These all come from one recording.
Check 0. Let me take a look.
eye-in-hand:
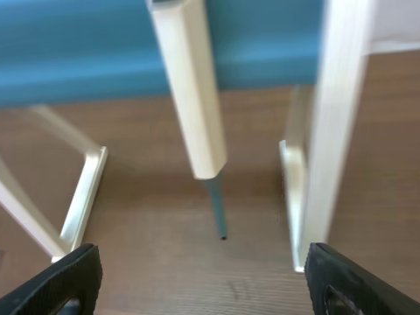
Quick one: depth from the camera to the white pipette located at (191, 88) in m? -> 0.155 metres
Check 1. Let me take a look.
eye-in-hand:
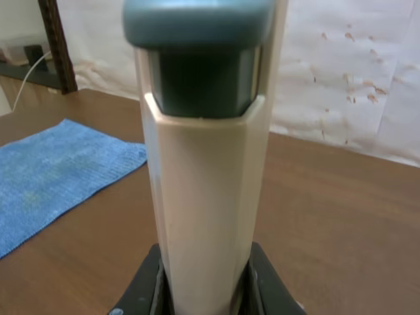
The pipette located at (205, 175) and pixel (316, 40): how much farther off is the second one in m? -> 0.402 metres
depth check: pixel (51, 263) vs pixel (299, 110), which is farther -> pixel (299, 110)
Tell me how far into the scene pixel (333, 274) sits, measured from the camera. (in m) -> 0.292 metres
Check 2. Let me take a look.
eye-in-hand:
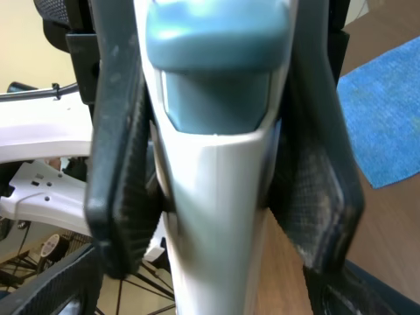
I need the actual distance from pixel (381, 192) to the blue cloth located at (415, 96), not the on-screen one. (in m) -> 0.199 metres
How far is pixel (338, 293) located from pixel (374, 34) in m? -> 0.755 metres
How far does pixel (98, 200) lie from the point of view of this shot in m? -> 0.049 metres
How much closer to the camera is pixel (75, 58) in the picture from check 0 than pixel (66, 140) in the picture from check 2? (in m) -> 0.079 metres
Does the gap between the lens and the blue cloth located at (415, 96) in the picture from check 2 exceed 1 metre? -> no
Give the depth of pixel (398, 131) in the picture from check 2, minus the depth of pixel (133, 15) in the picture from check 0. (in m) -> 0.329 metres
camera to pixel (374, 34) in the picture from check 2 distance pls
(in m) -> 0.672 metres
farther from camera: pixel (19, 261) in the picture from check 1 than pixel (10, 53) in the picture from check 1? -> no
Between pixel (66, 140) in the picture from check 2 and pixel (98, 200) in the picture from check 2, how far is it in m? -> 0.232 metres
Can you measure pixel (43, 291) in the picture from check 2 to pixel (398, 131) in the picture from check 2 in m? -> 0.546 metres
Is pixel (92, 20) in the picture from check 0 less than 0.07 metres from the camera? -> no
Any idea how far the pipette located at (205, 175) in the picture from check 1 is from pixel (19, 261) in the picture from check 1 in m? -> 0.368 metres
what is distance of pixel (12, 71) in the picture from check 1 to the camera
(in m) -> 1.254 metres
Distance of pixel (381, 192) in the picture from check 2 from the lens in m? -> 0.433 metres
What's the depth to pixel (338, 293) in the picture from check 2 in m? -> 0.084 metres
